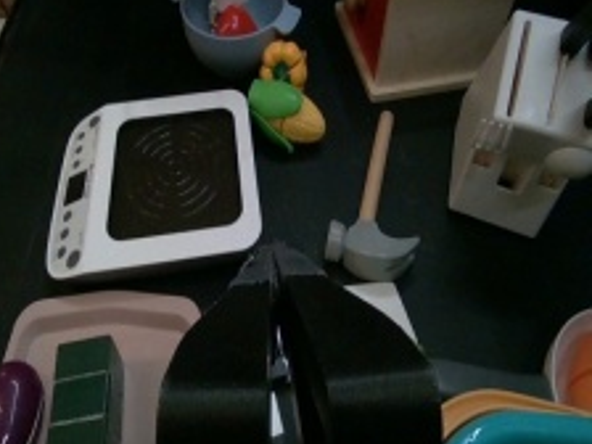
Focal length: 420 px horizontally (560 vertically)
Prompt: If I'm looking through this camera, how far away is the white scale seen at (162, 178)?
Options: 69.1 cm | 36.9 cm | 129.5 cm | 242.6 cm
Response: 36.9 cm

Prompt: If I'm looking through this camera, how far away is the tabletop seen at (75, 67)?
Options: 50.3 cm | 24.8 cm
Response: 50.3 cm

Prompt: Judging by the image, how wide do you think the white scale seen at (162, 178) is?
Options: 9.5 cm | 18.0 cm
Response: 18.0 cm

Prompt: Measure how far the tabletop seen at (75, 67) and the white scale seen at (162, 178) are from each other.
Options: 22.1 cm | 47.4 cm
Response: 22.1 cm

